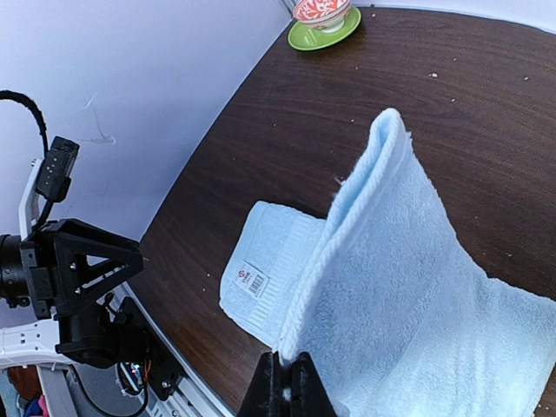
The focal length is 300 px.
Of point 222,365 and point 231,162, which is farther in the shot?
point 231,162

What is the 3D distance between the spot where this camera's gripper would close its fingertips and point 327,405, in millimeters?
34

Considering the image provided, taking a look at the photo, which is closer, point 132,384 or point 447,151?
point 447,151

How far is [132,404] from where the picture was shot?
37.6 cm

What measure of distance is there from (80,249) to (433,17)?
59.9cm

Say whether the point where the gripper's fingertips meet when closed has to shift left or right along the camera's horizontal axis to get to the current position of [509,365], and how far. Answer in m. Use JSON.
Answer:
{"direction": "right", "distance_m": 0.183}

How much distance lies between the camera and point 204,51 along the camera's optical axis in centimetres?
53.2

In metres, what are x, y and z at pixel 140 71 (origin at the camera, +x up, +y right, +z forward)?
(0.246, -0.258, 0.455)

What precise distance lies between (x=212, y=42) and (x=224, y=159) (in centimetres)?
27.0

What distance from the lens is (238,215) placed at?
0.42 metres

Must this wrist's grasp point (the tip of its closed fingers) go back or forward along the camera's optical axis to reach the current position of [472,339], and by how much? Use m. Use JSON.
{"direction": "forward", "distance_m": 0.095}

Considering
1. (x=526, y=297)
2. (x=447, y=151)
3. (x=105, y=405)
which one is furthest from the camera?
(x=105, y=405)

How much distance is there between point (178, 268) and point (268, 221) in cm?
18.5

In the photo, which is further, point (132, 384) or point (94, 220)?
point (94, 220)

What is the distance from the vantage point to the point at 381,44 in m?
0.43

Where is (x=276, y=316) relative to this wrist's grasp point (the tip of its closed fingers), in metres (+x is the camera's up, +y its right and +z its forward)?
(-0.073, -0.008, 0.234)

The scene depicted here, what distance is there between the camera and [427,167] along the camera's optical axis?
0.32m

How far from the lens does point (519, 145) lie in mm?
263

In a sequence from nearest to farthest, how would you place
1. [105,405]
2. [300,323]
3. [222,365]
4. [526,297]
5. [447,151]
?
[300,323] < [526,297] < [447,151] < [222,365] < [105,405]

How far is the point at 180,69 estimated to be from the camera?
0.51m

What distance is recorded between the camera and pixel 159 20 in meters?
0.44

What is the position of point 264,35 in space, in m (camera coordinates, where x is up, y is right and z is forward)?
(0.407, -0.042, 0.619)

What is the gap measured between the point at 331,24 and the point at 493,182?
1.264 feet

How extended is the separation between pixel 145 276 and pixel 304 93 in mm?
419

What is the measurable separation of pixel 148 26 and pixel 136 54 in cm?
5.7

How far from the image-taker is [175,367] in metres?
0.36

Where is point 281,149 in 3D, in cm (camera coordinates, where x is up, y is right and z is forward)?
(8.5, -0.2, 43.4)
